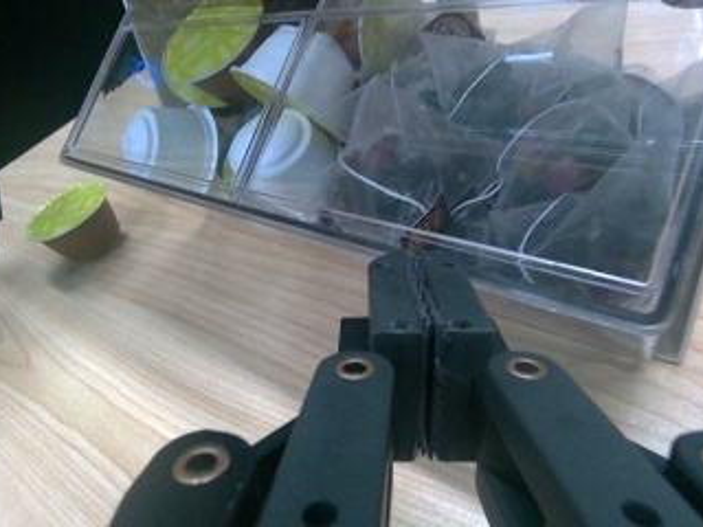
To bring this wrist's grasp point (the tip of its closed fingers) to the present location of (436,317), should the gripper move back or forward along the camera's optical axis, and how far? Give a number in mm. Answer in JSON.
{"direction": "back", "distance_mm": 29}

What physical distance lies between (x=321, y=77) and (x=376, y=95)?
25mm

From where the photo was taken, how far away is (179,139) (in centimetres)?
23.2

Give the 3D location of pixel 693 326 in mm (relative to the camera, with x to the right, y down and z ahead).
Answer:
(120, 22, 161)

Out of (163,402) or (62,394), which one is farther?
(62,394)

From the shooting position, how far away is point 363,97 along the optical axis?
6.81 inches

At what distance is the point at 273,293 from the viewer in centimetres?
24.1

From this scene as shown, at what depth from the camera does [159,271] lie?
28.4 cm

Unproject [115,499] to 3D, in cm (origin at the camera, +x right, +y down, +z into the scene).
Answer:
(-9.2, 9.2, 18.9)

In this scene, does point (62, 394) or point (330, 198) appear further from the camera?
point (62, 394)

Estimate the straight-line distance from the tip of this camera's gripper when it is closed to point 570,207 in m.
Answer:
0.055

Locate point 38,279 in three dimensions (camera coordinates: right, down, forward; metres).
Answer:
(-0.206, 0.011, 0.321)

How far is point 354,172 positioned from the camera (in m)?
0.153

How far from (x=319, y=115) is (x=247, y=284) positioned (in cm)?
10.5

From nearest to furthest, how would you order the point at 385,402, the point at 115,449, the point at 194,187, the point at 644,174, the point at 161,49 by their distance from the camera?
1. the point at 385,402
2. the point at 644,174
3. the point at 194,187
4. the point at 115,449
5. the point at 161,49

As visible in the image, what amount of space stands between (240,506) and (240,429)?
0.498 ft

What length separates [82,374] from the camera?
24.4 cm

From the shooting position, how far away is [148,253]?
0.989 ft

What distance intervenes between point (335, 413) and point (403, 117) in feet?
0.413

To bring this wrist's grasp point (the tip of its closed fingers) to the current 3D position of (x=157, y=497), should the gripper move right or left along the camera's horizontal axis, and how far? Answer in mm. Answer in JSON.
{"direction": "left", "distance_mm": 34}

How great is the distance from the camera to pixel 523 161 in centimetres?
14.5

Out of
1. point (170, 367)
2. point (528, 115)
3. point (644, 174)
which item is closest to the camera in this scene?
point (644, 174)

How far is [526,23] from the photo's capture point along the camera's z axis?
0.573ft

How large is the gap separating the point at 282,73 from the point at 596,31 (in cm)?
11.3

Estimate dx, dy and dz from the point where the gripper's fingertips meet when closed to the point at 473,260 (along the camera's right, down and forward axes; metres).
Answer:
(0.022, -0.007, 0.023)

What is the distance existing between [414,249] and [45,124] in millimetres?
659

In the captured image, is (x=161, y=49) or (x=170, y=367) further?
(x=161, y=49)
